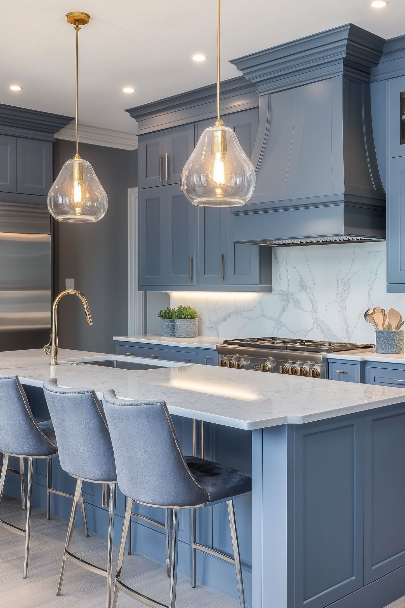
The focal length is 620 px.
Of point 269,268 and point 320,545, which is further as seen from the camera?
point 269,268

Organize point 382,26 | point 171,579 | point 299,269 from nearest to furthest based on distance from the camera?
point 171,579, point 382,26, point 299,269

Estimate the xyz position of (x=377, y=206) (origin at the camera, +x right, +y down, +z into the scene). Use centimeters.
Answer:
(112, -62, 396)

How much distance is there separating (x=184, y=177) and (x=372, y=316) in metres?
2.00

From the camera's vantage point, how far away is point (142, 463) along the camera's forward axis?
2.02m

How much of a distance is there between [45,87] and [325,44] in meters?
2.15

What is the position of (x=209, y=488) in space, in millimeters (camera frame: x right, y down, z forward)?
(25, 623, 2082)

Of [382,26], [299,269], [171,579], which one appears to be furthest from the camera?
[299,269]

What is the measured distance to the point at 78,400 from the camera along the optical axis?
7.36ft

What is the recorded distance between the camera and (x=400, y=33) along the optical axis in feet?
12.1

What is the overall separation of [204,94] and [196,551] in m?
3.45

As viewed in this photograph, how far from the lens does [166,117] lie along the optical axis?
5176mm

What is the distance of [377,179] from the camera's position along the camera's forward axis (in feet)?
13.0

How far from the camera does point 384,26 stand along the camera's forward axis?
3.58m

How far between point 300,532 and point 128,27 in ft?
9.59

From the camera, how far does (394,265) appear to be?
3.78 metres

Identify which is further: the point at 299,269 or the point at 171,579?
the point at 299,269

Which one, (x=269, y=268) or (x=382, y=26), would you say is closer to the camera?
(x=382, y=26)

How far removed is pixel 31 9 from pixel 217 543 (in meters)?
2.90

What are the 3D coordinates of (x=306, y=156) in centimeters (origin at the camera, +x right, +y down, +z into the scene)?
(67, -95, 397)

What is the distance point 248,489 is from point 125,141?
15.4 ft

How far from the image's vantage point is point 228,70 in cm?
436

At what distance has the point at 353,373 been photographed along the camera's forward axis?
12.1ft
